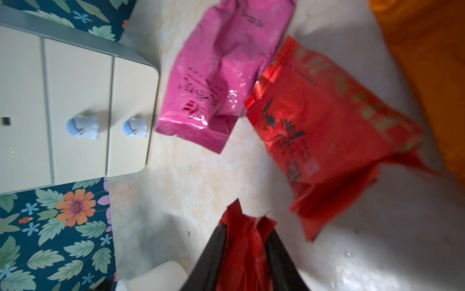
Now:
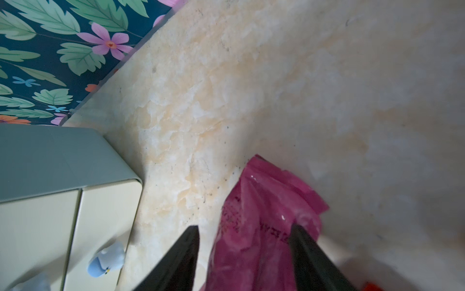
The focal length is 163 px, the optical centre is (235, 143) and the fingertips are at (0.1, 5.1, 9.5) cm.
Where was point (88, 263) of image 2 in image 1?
[123, 123]
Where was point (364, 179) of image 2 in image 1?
out of view
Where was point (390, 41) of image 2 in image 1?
out of view
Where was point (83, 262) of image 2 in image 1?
[120, 123]
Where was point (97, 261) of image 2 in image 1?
[128, 123]
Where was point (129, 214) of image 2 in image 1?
[150, 100]
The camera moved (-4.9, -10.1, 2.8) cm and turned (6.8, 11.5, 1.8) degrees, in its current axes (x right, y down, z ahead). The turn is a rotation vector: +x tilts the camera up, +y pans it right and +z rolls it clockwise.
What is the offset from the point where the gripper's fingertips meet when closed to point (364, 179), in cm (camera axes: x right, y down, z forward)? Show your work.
Same point in image 1: out of view, so can't triangulate
Depth by eye ≈ 8.7 cm
Right of the camera = (x - centre x) × depth / focal length = (364 - 235) × 8.7 / 163 = 6.9 cm
Down from the camera = (y - centre y) × depth / focal length = (179 - 143) × 8.7 / 163 = 1.9 cm
From the fingertips = (right, down, depth) - fingertips = (6.9, 1.9, 8.7) - (0.1, 5.1, 9.5) = (6.8, -3.2, -0.8) cm
Between the fingers? no
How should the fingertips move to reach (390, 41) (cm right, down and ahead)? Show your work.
Same point in image 1: out of view, so can't triangulate
Depth by eye ≈ 8.2 cm
Right of the camera ≈ 7.9 cm
Down from the camera ≈ -4.9 cm
From the fingertips = (right, down, depth) - fingertips = (7.9, -4.9, 8.2) - (0.1, 5.1, 9.5) = (7.8, -10.0, -1.3) cm
Between the fingers? no
